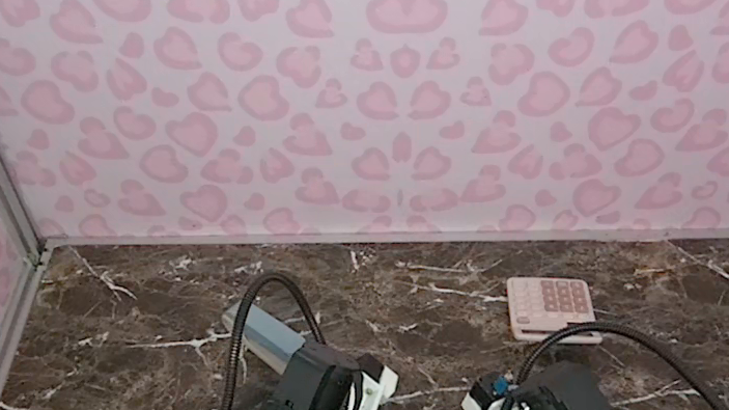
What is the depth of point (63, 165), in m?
1.16
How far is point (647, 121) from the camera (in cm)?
111.3
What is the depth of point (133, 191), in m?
1.19
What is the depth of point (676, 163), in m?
1.17
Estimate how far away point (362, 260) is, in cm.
121.0
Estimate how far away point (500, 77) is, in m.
1.06
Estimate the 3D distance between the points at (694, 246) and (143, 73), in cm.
86.3
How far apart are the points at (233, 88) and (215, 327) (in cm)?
33.5
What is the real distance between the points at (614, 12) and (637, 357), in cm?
46.1
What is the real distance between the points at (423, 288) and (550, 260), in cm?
20.7
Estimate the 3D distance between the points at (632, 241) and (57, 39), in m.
0.88
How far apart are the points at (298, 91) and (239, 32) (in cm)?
11.4
